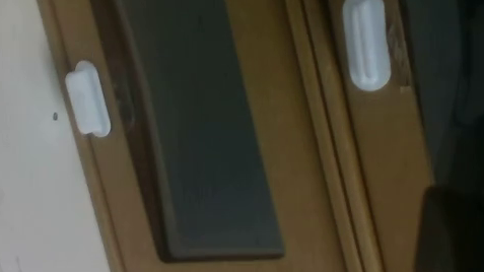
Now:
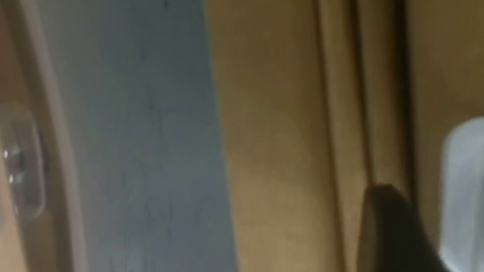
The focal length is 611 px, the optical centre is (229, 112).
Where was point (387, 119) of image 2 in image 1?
[316, 3]
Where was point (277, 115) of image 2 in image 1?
[262, 14]
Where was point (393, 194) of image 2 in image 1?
on the gripper
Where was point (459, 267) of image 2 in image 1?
[361, 72]
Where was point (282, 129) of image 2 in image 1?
[265, 21]
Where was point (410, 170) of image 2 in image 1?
[331, 27]
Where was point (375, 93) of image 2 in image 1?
out of view
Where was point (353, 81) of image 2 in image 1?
out of view
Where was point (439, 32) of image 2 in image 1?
out of view
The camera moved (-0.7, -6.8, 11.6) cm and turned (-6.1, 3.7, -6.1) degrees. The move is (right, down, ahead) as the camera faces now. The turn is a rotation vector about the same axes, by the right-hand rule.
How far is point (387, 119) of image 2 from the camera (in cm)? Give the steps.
Same point in image 1: (316, 3)
Lens distortion: small
Corrected for the turn = (316, 3) rotated by (6.1, -3.7, 6.1) degrees = (292, -56)
Shift in y = -56 − 119 = -175 px
Pixels from centre = -56 − 112 = -168 px
Depth = (focal length × move down − pixels from centre × move ahead) / shift = (611 × (-6.8) − (-168) × 11.6) / (-175) = (-4154.8 − (-1948.8)) / (-175) = -2206 / (-175) = 12.6 cm
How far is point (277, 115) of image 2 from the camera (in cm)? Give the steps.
Same point in image 1: (262, 14)
Lens distortion: small
Corrected for the turn = (262, 14) rotated by (6.1, -3.7, 6.1) degrees = (237, -52)
Shift in y = -52 − 115 = -167 px
Pixels from centre = -52 − 112 = -164 px
Depth = (focal length × move down − pixels from centre × move ahead) / shift = (611 × (-6.8) − (-164) × 11.6) / (-167) = (-4154.8 − (-1902.4)) / (-167) = -2252.4 / (-167) = 13.5 cm
